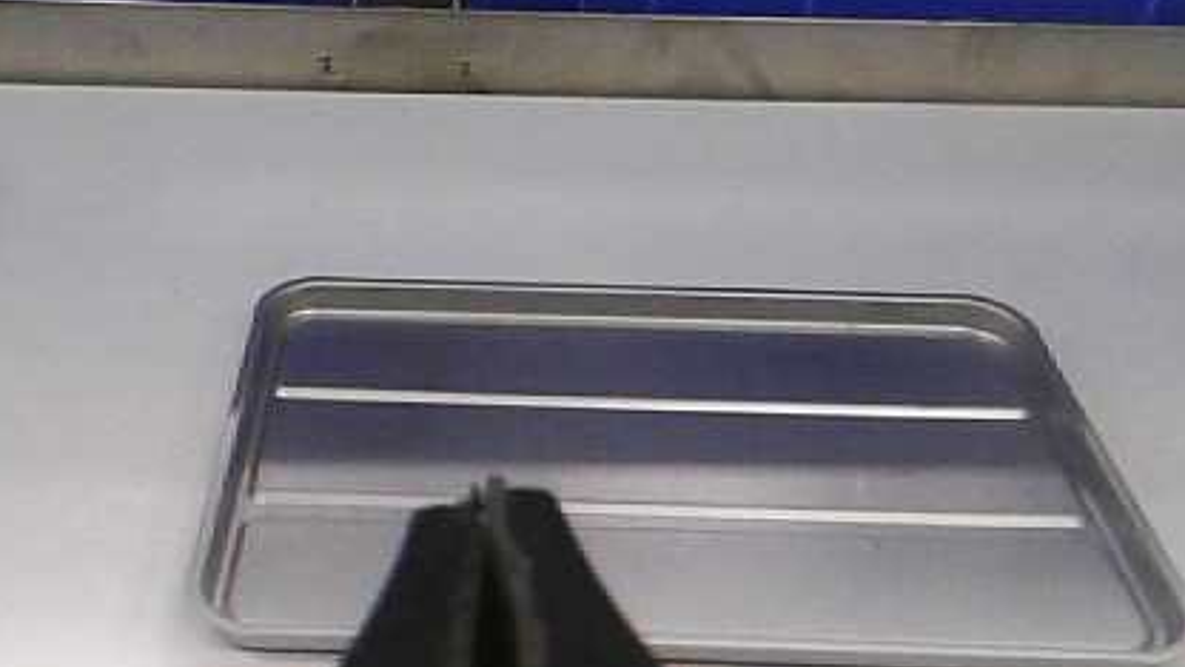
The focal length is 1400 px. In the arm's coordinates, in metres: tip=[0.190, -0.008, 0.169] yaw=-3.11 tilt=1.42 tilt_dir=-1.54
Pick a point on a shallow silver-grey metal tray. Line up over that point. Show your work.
Shallow silver-grey metal tray: at (827, 480)
Going straight down, the gripper lands: below the image
Offset right in the image ≈ 0.092 m
Offset up in the image ≈ 0.209 m
Image right, in the arm's axes = (cos(yaw), sin(yaw)) = (cos(-3.11), sin(-3.11)) = (-1.000, -0.032)
Image up, in the arm's axes = (-sin(yaw), cos(yaw)) = (0.032, -1.000)
Move = offset right * image right + offset up * image up = 0.092 * (-1.000, -0.032) + 0.209 * (0.032, -1.000) = (-0.085, -0.212) m
New position = tip + move = (0.190, -0.008) + (-0.085, -0.212) = (0.105, -0.220) m
Distance to move = sqrt((-0.085)^2 + (-0.212)^2) = 0.228 m
Lined up before the move (within 0.02 m)? 0.228 >= 0.02, so no
